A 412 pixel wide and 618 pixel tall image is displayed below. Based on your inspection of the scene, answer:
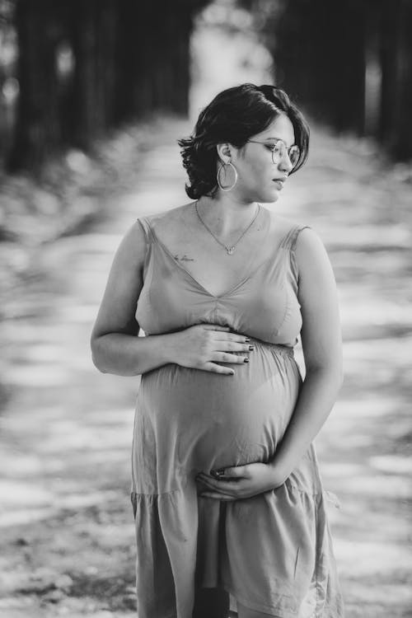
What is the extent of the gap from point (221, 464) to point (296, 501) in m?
0.26

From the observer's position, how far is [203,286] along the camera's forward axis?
2.36 meters

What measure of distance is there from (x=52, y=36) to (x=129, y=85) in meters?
15.8

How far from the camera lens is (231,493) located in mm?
2379

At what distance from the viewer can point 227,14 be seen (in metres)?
50.0

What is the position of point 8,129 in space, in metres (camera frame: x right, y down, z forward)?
(-5.84, -5.30, 25.08)

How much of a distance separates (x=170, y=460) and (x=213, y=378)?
0.87 ft

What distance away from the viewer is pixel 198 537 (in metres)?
2.50

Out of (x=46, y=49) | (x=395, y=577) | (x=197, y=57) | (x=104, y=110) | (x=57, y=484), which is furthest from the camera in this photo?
(x=197, y=57)

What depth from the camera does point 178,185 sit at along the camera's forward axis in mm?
16688

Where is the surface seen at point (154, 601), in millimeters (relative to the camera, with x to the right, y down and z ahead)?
(-157, 890, 2582)

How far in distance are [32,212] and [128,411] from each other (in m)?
7.92

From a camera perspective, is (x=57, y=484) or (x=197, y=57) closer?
(x=57, y=484)

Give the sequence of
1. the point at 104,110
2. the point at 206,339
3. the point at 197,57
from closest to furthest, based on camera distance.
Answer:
the point at 206,339 → the point at 104,110 → the point at 197,57

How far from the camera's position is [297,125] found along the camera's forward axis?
2443mm

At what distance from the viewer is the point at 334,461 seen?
4.99m

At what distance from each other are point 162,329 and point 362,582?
1.95m

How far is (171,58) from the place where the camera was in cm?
4891

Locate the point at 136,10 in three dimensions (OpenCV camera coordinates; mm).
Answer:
(-2601, -11159, 31656)

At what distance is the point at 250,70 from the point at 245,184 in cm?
6461

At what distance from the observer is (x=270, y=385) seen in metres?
2.40

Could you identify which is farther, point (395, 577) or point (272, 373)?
point (395, 577)

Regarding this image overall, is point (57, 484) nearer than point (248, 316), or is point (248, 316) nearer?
point (248, 316)
